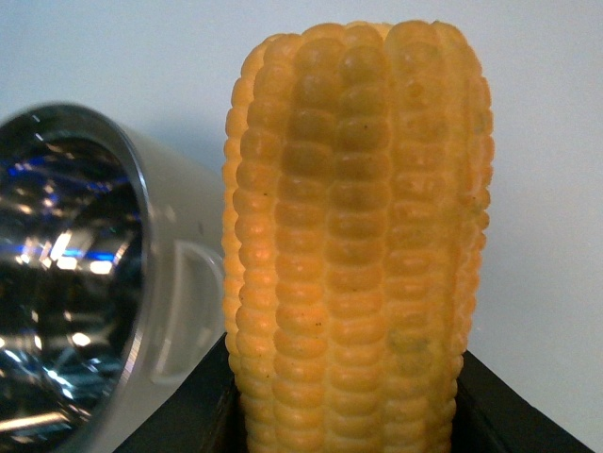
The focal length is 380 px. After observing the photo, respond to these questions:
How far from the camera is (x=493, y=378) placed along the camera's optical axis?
0.236 ft

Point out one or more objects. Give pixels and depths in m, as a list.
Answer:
- corn [358, 244]: 0.061 m
- pot [85, 284]: 0.326 m

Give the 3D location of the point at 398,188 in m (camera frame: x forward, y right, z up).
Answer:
(0.061, 0.016, 0.007)

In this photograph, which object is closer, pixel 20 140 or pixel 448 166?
pixel 448 166

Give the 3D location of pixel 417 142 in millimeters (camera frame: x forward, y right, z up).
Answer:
(61, 19, 14)

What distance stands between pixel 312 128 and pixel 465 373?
2.13 inches

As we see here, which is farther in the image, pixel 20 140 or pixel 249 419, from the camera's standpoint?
pixel 20 140

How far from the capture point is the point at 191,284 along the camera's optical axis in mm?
192

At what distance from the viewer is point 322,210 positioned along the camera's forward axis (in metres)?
0.062

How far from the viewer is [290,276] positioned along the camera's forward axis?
64 mm

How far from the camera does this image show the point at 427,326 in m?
0.063

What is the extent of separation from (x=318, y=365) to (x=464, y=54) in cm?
5.9

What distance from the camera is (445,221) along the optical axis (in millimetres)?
62

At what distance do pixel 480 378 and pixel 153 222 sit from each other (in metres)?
0.160

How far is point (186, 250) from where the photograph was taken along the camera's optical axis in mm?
191

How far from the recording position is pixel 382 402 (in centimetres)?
6.3
